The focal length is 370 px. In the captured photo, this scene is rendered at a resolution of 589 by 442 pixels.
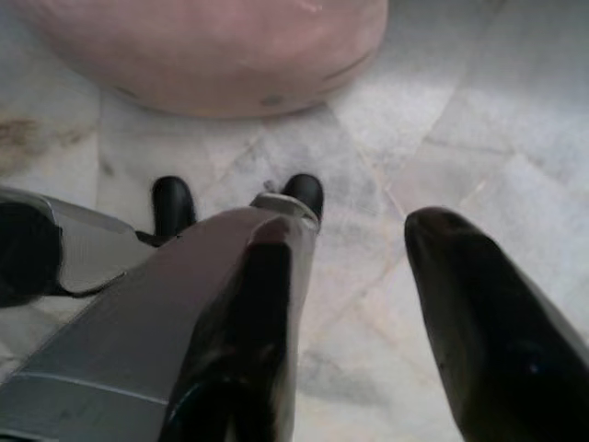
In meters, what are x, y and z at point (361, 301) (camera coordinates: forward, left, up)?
(0.636, -0.116, -0.150)

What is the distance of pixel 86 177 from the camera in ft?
2.031

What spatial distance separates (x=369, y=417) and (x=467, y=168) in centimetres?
47.6

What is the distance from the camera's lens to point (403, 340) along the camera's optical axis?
646 mm

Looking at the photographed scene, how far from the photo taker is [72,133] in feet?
1.999

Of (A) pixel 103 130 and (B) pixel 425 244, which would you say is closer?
(B) pixel 425 244

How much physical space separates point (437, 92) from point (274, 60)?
34.1 centimetres

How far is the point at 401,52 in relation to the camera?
1.878 feet

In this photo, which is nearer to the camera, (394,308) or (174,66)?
(174,66)

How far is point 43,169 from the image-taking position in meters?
0.620

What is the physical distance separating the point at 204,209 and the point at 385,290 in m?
0.334

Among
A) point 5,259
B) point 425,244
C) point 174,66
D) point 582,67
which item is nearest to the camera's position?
point 425,244

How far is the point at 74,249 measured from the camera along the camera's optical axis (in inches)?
12.73

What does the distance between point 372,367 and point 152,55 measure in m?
0.590

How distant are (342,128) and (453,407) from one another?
0.547m

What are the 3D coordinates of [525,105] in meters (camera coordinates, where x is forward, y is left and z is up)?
(0.585, -0.367, 0.171)

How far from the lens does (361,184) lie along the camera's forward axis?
60.4 centimetres

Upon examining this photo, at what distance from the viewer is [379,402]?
0.668m

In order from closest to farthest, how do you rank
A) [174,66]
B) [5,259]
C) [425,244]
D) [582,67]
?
[425,244]
[5,259]
[174,66]
[582,67]

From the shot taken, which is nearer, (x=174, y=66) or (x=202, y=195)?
(x=174, y=66)

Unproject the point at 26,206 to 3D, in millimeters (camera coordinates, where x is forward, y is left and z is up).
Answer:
(280, 203, 5)

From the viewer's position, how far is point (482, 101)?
584 millimetres

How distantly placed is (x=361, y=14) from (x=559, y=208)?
0.497 metres
